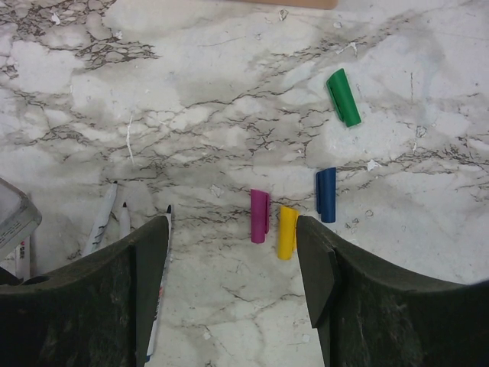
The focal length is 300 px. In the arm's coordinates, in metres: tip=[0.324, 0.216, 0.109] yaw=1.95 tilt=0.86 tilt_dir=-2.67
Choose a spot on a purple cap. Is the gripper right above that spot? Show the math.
Purple cap: pixel (259, 216)
Where the gripper would land: (248, 205)
Gap right in the image ~ 0.009 m
Gap up in the image ~ -0.008 m
Image right, in the arm's axes = (cos(yaw), sin(yaw)) = (cos(1.95), sin(1.95)) = (-0.370, 0.929)
Image up, in the arm's axes = (-sin(yaw), cos(yaw)) = (-0.929, -0.370)
Move = gap right * image right + gap up * image up = 0.009 * (-0.370, 0.929) + (-0.008) * (-0.929, -0.370) = (0.004, 0.011) m
Goal = tip + move = (0.324, 0.216) + (0.004, 0.011) = (0.328, 0.227) m
Length of the move = sqrt(0.004**2 + 0.011**2) = 0.012 m
Lined up (within 0.02 m)? 0.012 < 0.02, so yes
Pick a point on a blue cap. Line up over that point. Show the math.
Blue cap: pixel (326, 195)
Where the gripper would land: (248, 205)
Gap right in the image ~ 0.059 m
Gap up in the image ~ 0.009 m
Image right, in the arm's axes = (cos(yaw), sin(yaw)) = (cos(1.95), sin(1.95)) = (-0.370, 0.929)
Image up, in the arm's axes = (-sin(yaw), cos(yaw)) = (-0.929, -0.370)
Move = gap right * image right + gap up * image up = 0.059 * (-0.370, 0.929) + 0.009 * (-0.929, -0.370) = (-0.030, 0.051) m
Goal = tip + move = (0.324, 0.216) + (-0.030, 0.051) = (0.294, 0.267) m
Length of the move = sqrt((-0.030)**2 + 0.051**2) = 0.059 m
Lined up already (within 0.02 m)? 0.059 >= 0.02, so no
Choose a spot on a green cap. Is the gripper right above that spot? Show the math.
Green cap: pixel (344, 96)
Where the gripper would land: (248, 205)
Gap right in the image ~ 0.072 m
Gap up in the image ~ 0.080 m
Image right, in the arm's axes = (cos(yaw), sin(yaw)) = (cos(1.95), sin(1.95)) = (-0.370, 0.929)
Image up, in the arm's axes = (-sin(yaw), cos(yaw)) = (-0.929, -0.370)
Move = gap right * image right + gap up * image up = 0.072 * (-0.370, 0.929) + 0.080 * (-0.929, -0.370) = (-0.101, 0.037) m
Goal = tip + move = (0.324, 0.216) + (-0.101, 0.037) = (0.223, 0.253) m
Length of the move = sqrt((-0.101)**2 + 0.037**2) = 0.108 m
Lined up (within 0.02 m)? 0.108 >= 0.02, so no
